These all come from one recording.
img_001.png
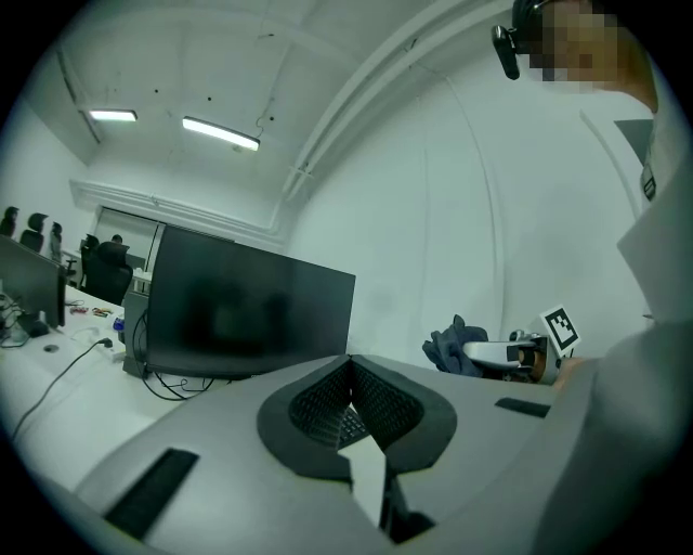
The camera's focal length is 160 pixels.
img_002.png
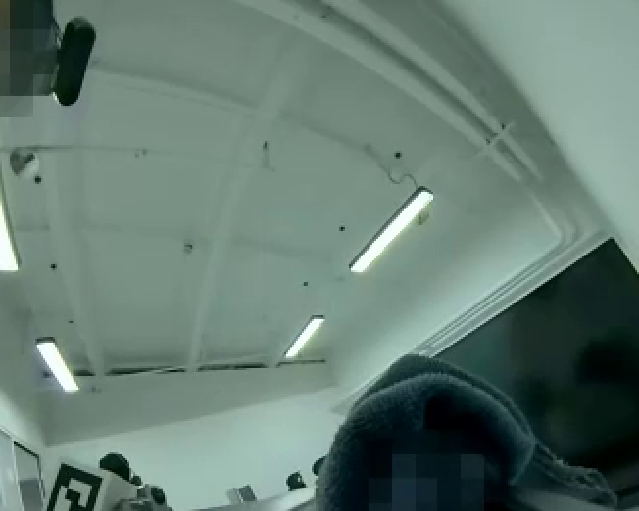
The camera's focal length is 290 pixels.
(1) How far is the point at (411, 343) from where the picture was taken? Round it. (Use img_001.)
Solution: 0.62 meters
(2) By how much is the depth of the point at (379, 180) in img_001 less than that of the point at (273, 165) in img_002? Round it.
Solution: 1.62 meters
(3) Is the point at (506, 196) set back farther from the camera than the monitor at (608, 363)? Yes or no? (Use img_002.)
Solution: Yes
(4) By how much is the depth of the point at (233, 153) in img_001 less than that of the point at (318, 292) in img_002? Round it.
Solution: 2.21 meters
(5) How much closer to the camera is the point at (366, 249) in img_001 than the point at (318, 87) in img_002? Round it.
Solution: 1.21 meters
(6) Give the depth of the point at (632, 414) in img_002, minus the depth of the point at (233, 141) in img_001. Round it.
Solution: -1.30 meters
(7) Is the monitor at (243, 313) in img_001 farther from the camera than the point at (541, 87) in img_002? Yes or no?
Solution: No
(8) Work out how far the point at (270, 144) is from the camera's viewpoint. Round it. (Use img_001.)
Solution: 2.17 meters
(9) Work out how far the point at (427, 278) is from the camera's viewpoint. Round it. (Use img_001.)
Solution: 0.64 meters
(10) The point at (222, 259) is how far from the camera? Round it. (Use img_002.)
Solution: 3.34 meters
